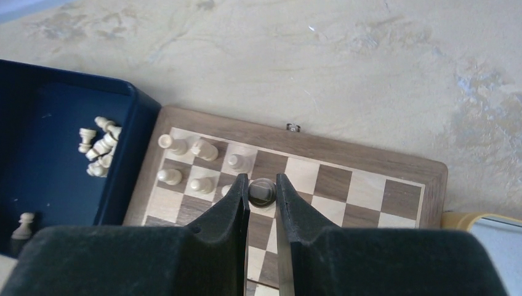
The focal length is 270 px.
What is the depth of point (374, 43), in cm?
29.5
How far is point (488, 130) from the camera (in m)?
0.26
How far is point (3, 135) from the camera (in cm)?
31.1
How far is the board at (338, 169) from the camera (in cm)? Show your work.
Real size ≈ 29.2 cm
Endpoints: (142, 166), (446, 171)
Size in the image = √((446 − 142)² + (171 − 166)²) = 304 px
Distance = focal length × real size / size in the image = 270 × 29.2 / 304 = 25.9 cm
